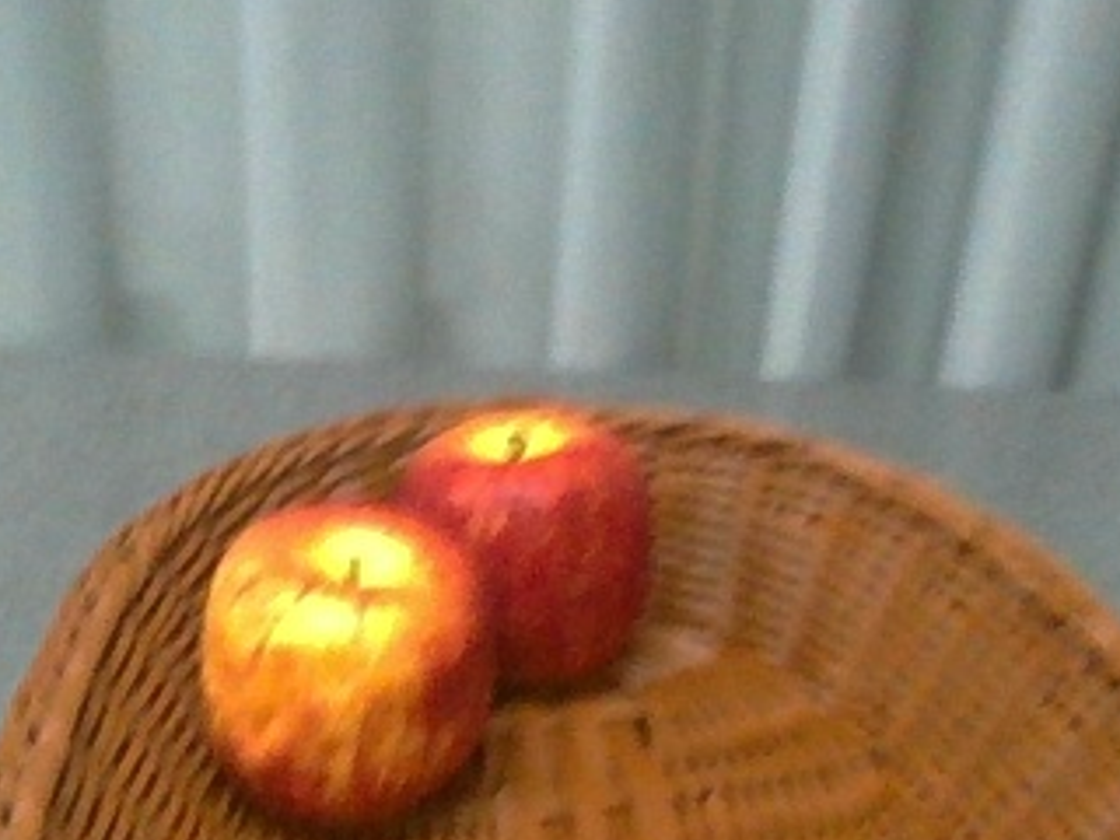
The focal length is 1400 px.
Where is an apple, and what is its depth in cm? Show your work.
Position in the image: (348, 638)
Endpoints: (348, 505), (348, 827)
Apparent size = 827 - 505 = 322 px
True size ~ 7.4 cm
Distance = focal length * true size / apparent size = 1400 * 7.4 / 322 = 32.2 cm
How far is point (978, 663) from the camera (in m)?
0.340
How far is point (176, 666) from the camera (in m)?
0.334
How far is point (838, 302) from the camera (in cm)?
64.5
